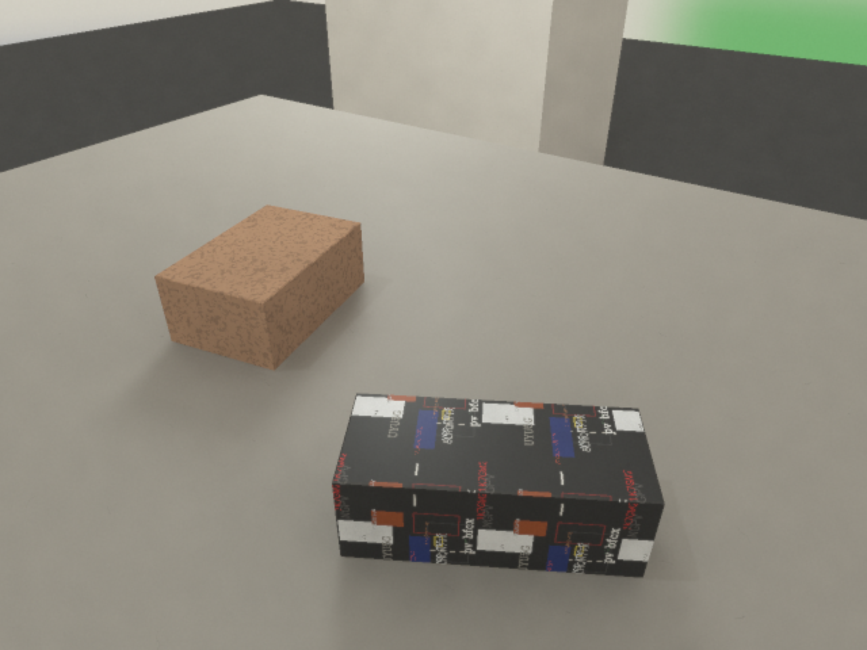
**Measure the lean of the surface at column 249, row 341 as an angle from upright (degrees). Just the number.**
0

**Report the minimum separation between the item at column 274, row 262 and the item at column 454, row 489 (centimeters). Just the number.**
10.7

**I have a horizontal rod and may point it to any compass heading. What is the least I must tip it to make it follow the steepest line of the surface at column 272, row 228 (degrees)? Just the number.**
0

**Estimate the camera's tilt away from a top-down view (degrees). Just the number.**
56

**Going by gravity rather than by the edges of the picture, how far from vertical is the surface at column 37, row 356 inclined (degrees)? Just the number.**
90

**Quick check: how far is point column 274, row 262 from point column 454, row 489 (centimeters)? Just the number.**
23.4

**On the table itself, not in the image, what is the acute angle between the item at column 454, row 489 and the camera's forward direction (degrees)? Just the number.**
86

